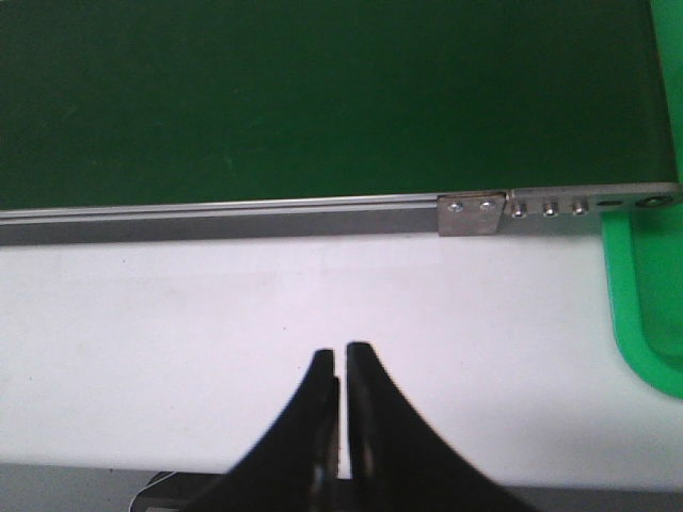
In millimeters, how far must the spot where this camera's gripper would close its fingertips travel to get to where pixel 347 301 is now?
208

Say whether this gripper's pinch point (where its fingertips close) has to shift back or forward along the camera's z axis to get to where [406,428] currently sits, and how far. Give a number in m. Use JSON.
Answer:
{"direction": "back", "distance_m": 0.037}

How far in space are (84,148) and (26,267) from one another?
0.116m

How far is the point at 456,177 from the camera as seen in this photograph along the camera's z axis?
0.264 meters

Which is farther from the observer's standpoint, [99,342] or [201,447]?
[99,342]

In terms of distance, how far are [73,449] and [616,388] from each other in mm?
319

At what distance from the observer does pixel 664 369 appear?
0.854ft

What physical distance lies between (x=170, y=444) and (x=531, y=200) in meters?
0.248

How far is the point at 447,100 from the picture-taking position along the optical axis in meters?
0.276

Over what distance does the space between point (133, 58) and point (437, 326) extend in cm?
24.1

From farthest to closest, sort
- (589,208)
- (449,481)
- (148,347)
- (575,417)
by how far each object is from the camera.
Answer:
1. (148,347)
2. (575,417)
3. (589,208)
4. (449,481)

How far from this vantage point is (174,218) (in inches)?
11.63

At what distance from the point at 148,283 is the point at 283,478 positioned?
0.305 metres

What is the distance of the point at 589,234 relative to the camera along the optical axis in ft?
1.017

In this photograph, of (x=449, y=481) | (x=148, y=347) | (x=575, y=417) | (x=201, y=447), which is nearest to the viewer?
(x=449, y=481)

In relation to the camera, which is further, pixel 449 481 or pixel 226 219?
pixel 226 219

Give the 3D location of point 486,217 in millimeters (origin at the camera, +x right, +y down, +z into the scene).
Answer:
(80, -14, 284)

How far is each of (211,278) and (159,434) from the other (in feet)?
0.323

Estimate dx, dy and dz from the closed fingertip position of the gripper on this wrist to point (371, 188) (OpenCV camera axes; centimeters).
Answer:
(1.5, -6.1, 15.5)

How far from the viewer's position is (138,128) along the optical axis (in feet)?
0.992

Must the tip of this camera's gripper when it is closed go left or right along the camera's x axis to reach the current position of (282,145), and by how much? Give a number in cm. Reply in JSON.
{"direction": "left", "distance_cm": 3.3}

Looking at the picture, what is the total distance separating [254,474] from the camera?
6.9 centimetres

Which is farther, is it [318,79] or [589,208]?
[318,79]

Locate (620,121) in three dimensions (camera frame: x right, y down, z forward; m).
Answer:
(0.137, -0.059, 0.257)

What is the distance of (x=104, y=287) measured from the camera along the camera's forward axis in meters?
0.352

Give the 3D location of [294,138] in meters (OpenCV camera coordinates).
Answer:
(-0.024, -0.057, 0.286)

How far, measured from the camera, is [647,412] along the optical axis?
0.280 meters
